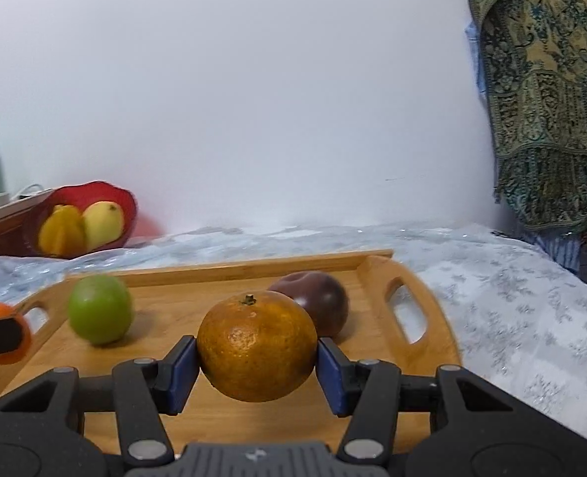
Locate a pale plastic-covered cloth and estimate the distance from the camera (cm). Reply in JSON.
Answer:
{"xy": [536, 315], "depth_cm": 28.5}

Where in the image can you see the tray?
[416, 335]

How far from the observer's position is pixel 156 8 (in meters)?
0.609

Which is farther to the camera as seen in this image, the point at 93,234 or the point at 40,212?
the point at 40,212

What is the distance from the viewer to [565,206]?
54.6cm

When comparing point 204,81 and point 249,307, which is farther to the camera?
point 204,81

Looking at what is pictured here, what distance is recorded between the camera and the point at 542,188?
52.2 cm

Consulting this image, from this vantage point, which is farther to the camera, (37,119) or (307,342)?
(37,119)

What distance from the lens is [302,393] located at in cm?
21.9

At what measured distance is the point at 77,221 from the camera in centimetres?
51.7

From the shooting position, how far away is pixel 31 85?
0.650m

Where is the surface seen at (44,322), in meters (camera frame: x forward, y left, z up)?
(0.297, 0.243, -0.081)

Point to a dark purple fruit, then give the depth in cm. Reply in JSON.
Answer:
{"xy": [324, 303], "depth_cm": 25.2}

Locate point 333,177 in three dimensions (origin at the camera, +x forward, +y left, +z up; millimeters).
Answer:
(708, -77, 118)

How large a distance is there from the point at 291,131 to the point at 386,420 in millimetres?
662

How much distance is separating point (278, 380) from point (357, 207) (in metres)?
0.624

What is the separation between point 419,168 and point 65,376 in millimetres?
714

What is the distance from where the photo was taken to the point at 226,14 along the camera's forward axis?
617 millimetres

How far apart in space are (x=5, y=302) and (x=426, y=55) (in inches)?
32.36

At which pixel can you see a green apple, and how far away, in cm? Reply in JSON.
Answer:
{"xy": [100, 310], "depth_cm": 25.9}

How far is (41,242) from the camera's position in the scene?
510mm
